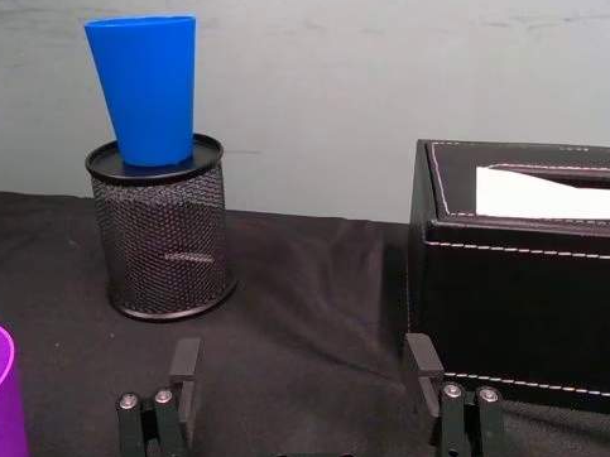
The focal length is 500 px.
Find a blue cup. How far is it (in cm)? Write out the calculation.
Pixel: (142, 53)
Endpoints: (104, 91), (192, 91)
Apparent size = 192 - 104 = 88 px
True size ~ 4.9 cm
Depth = focal length * true size / apparent size = 500 * 4.9 / 88 = 27.8 cm
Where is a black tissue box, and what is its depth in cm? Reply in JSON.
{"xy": [548, 309], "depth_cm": 21.7}
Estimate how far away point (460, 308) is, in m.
0.227
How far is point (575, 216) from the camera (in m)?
0.212
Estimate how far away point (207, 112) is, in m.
0.750
